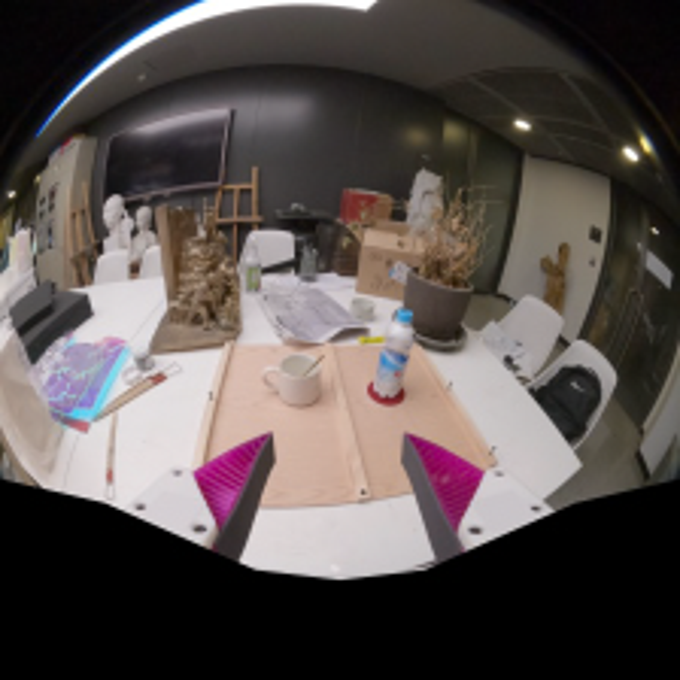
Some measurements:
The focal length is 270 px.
Asked which side of the potted plant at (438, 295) the white cup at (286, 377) is on, which answer would be a lie, right or left?
Options: left | right
right
If the image is turned a quarter turn counterclockwise, does the white cup end up higher or lower than the potted plant?
Options: higher | lower
lower
